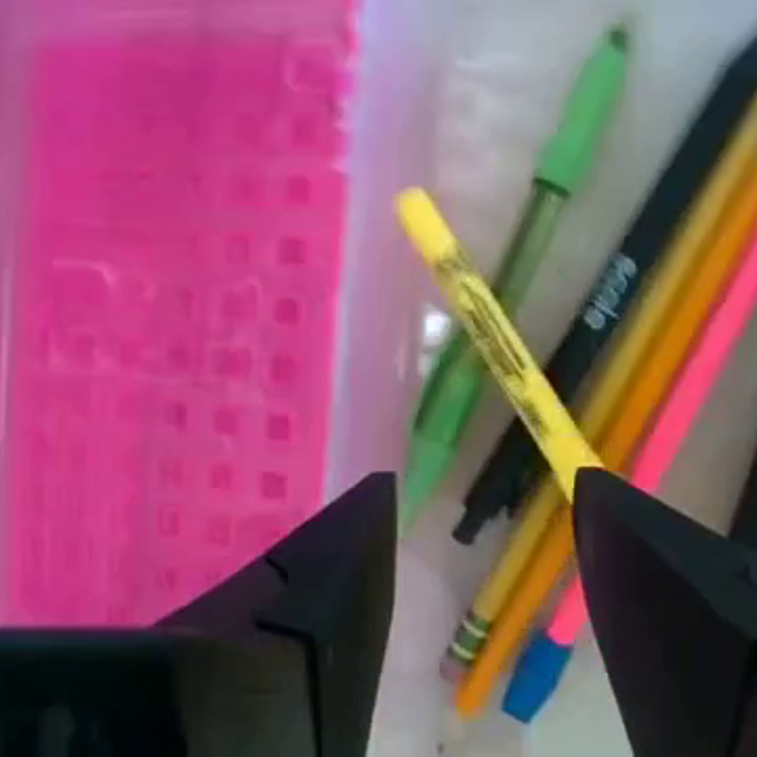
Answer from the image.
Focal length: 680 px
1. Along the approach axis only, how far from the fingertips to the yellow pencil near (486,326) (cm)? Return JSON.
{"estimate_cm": 6.4}
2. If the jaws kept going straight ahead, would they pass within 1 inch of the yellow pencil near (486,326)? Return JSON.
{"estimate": true}
